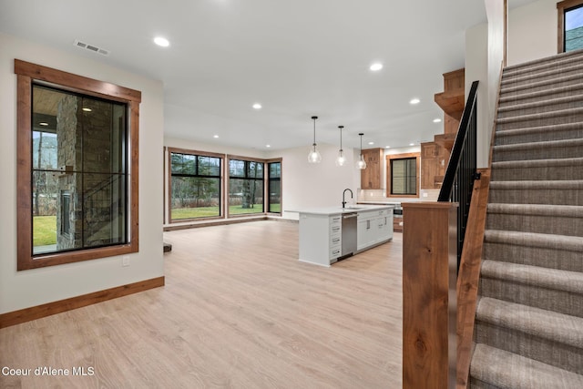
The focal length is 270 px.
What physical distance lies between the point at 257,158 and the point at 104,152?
7521mm

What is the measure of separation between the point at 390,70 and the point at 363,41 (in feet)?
2.76

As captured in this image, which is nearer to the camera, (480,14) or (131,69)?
(480,14)

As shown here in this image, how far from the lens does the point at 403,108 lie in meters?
4.92

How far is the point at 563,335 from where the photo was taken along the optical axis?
131cm

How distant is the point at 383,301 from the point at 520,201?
1661 mm

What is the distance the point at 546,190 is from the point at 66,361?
3.92 metres

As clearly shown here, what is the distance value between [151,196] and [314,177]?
6.49m

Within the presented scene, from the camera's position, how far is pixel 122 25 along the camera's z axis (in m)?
2.38

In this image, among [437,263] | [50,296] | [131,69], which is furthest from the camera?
[131,69]

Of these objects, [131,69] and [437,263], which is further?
[131,69]

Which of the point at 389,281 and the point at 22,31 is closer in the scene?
the point at 22,31

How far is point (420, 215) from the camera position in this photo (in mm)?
1116

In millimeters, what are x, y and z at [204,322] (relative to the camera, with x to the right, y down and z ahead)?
(-835, 1232, 2553)

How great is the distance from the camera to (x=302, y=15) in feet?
7.45

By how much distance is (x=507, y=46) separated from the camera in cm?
436

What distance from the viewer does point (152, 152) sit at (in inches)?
137

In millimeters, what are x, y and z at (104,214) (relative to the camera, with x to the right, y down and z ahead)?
(-2284, 244, 3246)

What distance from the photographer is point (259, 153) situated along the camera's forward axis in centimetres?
1071

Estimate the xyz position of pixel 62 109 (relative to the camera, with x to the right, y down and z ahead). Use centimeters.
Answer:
(-257, -95, 298)

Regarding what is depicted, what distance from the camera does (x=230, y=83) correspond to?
12.3ft

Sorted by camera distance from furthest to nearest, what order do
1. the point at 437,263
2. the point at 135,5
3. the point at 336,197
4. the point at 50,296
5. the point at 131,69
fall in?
the point at 336,197
the point at 131,69
the point at 50,296
the point at 135,5
the point at 437,263

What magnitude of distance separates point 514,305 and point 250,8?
2.81 m
